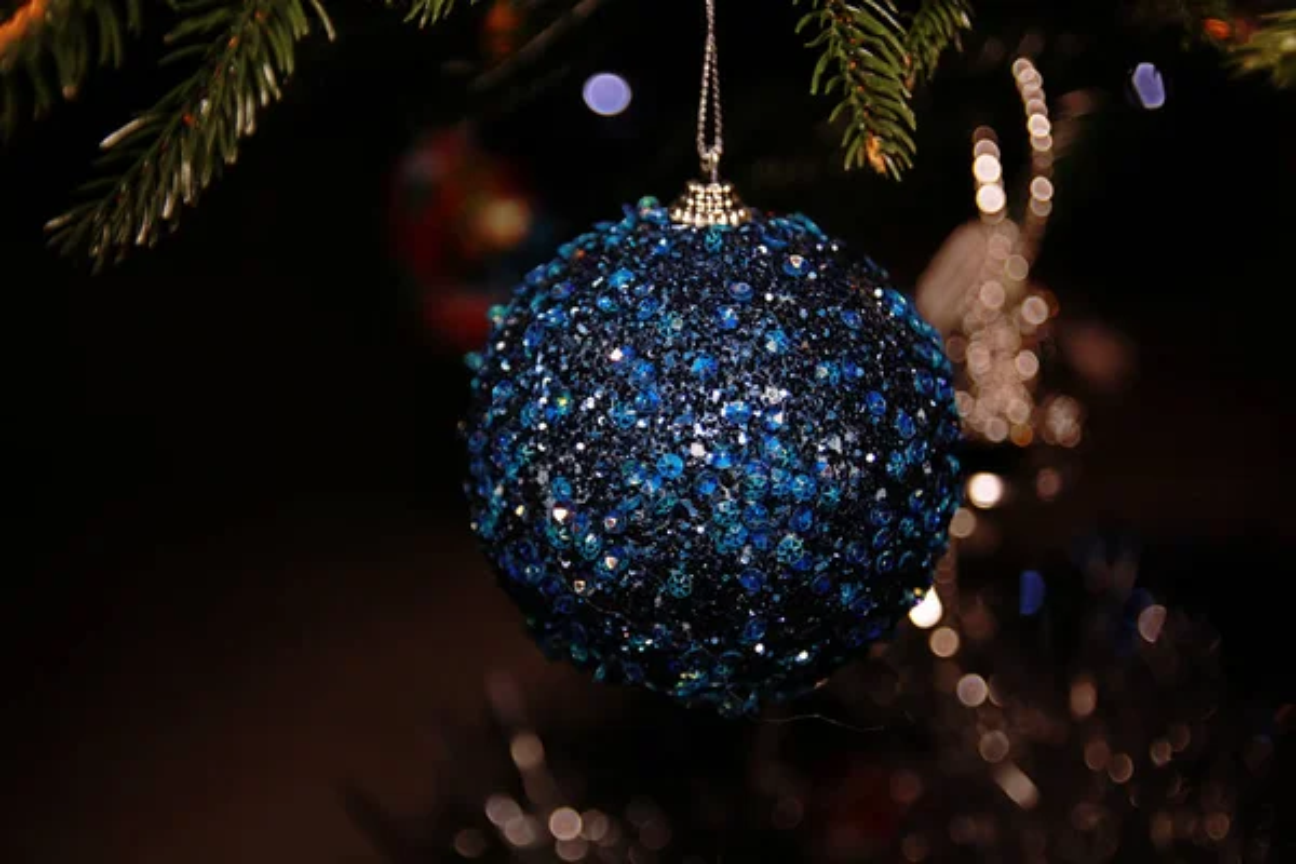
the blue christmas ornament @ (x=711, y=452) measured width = 0.080 m
